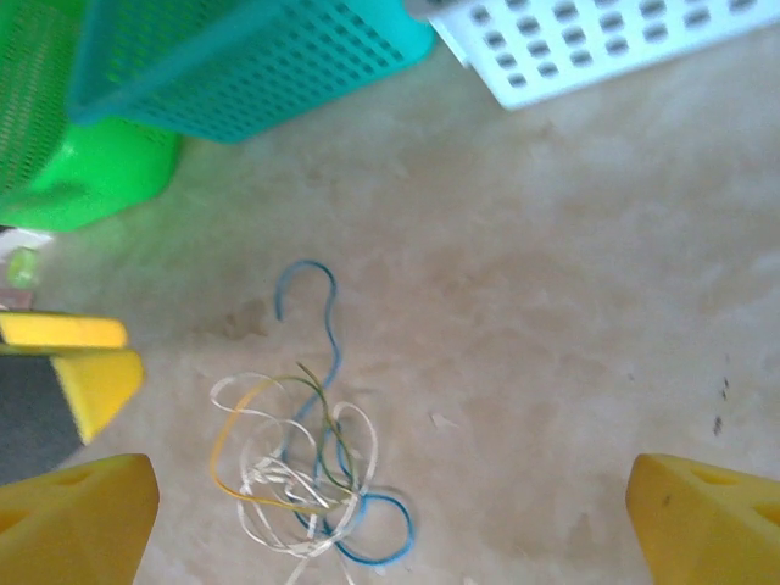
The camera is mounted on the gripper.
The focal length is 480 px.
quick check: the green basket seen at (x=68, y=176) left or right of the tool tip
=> left
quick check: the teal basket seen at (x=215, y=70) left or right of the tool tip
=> left
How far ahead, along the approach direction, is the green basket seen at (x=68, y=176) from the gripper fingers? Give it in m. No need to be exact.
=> 0.29 m
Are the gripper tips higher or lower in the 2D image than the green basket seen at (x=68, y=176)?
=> lower
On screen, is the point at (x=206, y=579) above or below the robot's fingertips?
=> below
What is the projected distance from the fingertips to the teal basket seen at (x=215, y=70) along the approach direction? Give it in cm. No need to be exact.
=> 23 cm
